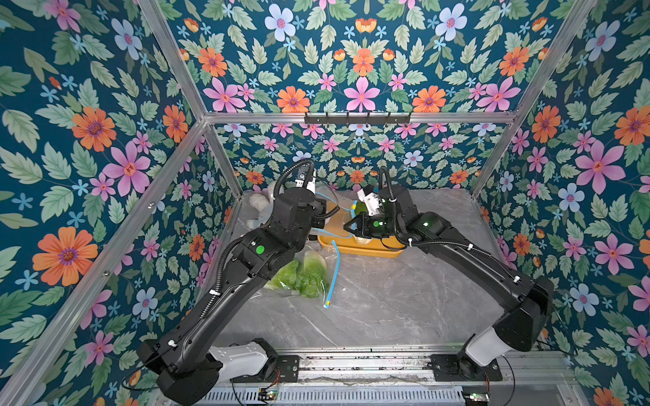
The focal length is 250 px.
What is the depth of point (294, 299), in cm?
89.3
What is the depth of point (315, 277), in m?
0.832
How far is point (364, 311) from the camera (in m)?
0.868
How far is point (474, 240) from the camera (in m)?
1.055
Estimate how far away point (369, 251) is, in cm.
94.5
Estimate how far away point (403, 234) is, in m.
0.545
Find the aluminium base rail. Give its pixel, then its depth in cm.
(371, 369), 76.2 cm
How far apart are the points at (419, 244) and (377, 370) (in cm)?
48.0
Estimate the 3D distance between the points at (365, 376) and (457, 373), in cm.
27.2
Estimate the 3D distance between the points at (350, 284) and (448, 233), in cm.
50.3
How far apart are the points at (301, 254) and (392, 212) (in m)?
0.469
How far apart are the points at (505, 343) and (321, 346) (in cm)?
54.0
